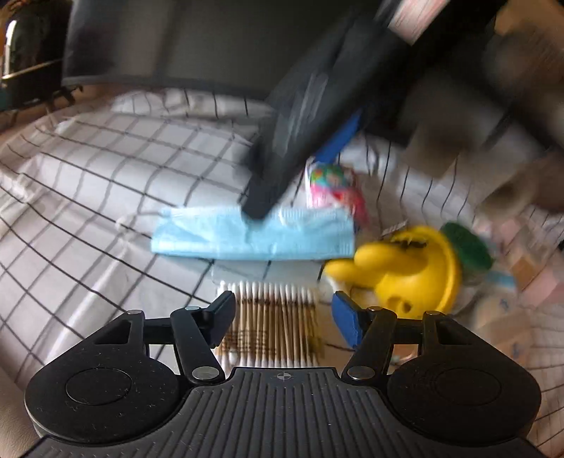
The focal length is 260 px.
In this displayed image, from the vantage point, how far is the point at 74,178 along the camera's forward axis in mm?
227

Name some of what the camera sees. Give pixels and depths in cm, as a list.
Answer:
- rubber toy (405, 271): 17.6 cm
- small printed packet (331, 187): 23.4 cm
- checked sheet (106, 169): 23.3 cm

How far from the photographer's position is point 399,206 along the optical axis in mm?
378

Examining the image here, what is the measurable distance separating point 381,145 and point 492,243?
24.9 centimetres

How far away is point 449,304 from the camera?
0.555 feet

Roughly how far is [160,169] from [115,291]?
0.134 metres

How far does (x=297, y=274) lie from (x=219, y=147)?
0.167 m

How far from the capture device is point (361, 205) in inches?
9.25

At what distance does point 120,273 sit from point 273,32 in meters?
0.334

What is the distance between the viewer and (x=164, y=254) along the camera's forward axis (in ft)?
0.701

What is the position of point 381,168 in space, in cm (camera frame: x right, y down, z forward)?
(15.8, -10.3, 38.9)

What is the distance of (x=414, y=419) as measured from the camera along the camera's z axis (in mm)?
41

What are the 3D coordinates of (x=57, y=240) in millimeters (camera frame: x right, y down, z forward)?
(-220, 7, 186)

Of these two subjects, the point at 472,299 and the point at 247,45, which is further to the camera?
the point at 247,45

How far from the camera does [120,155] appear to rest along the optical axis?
0.816 feet

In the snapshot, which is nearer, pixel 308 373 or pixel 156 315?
pixel 308 373

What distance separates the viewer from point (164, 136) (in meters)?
0.280

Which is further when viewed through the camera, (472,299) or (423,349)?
(472,299)
